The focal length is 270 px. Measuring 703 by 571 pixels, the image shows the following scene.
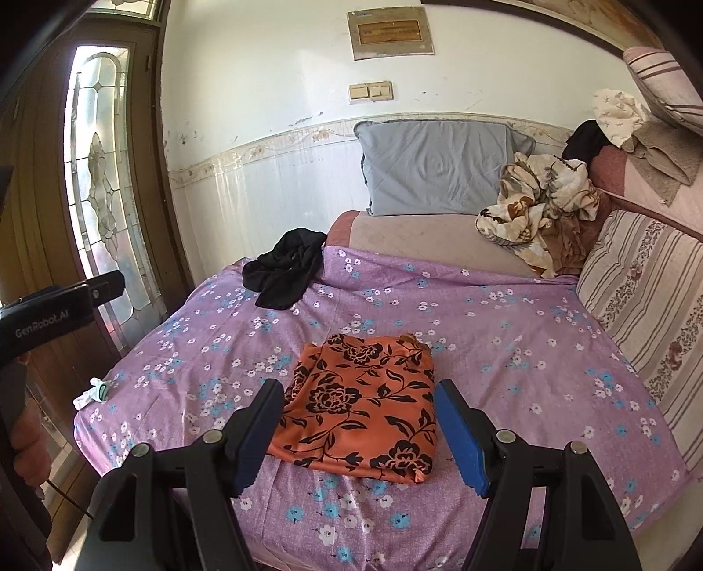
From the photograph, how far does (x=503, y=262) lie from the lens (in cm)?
72.8

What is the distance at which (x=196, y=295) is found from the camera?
90.6 centimetres

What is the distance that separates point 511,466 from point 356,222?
2.964 feet

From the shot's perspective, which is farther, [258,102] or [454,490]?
[258,102]

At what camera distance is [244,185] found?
1075 millimetres

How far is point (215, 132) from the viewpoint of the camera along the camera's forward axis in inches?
37.64

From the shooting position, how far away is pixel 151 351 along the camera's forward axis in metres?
0.609

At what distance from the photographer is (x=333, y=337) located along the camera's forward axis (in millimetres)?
533

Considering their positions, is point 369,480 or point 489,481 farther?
point 369,480

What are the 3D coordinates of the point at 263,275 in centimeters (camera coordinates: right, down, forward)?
(-29.0, -10.5, 80.7)

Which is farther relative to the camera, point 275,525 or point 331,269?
point 331,269

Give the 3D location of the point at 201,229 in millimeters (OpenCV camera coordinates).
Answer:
(-827, -426, 1221)

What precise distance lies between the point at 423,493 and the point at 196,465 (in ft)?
1.003

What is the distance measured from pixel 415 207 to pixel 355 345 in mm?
585

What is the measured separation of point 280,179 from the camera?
1.039 m

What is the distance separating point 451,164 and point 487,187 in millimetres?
150

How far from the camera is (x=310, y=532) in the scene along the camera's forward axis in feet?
0.784

